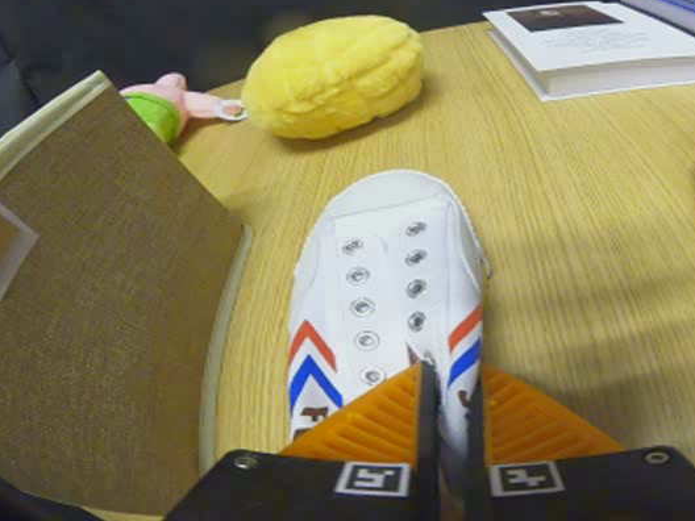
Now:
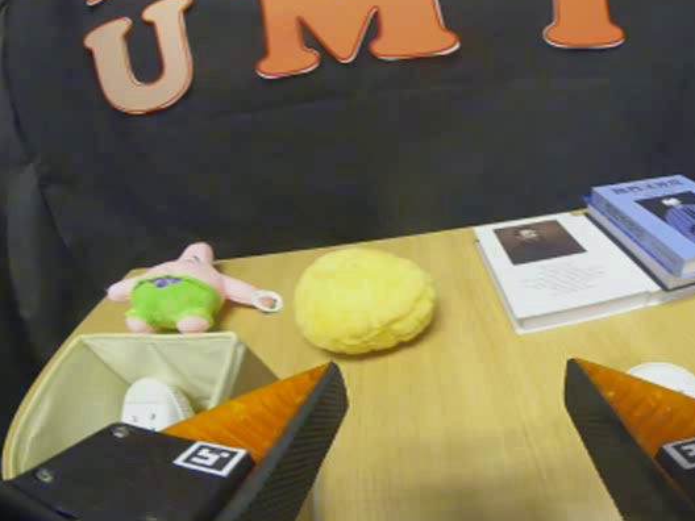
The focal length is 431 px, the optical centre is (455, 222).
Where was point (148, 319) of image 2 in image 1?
hidden
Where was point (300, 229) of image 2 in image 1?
hidden
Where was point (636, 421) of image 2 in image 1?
on the gripper
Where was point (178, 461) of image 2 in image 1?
on the gripper
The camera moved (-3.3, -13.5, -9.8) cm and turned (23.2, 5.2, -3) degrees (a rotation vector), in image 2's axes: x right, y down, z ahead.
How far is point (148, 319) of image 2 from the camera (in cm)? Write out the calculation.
Same point in image 1: hidden, so can't triangulate
Depth by eye ≈ 45.2 cm
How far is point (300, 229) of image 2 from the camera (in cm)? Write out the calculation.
Same point in image 1: hidden, so can't triangulate
Depth by eye ≈ 80.5 cm
